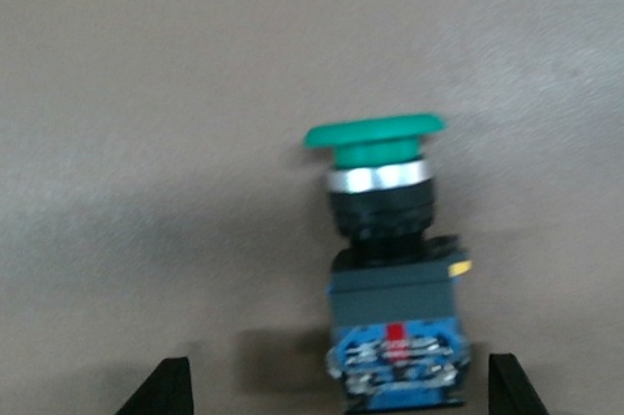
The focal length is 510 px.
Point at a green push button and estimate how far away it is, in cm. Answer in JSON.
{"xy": [372, 142], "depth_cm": 12.8}
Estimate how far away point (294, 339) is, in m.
0.162
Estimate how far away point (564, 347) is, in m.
0.157
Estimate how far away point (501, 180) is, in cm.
15.6
